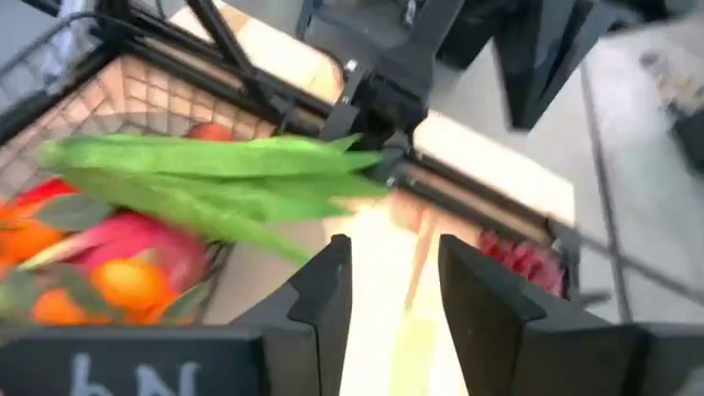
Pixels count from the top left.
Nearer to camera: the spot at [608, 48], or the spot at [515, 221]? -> The spot at [515, 221].
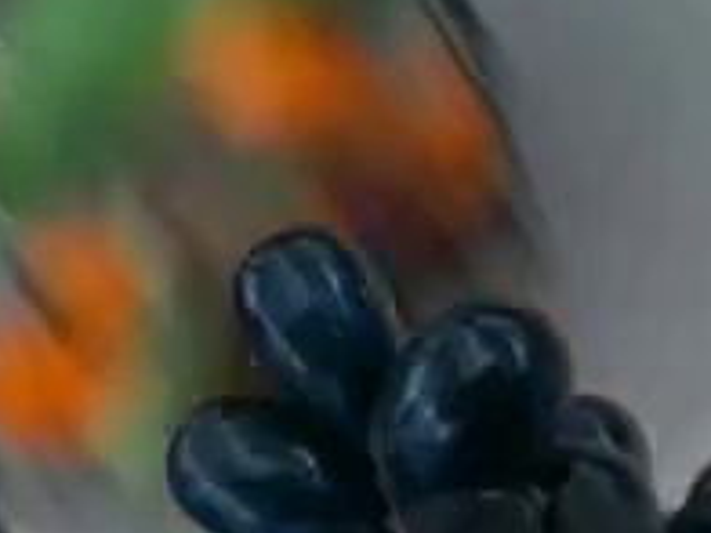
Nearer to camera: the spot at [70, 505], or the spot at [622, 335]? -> The spot at [622, 335].
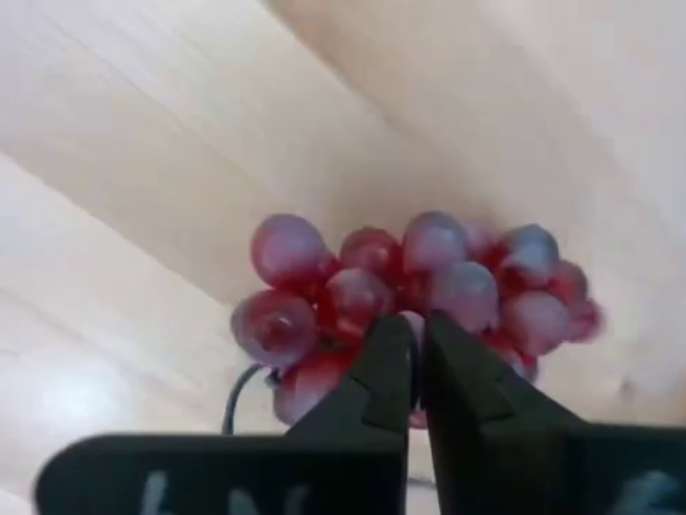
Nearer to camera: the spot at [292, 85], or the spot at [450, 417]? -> The spot at [450, 417].
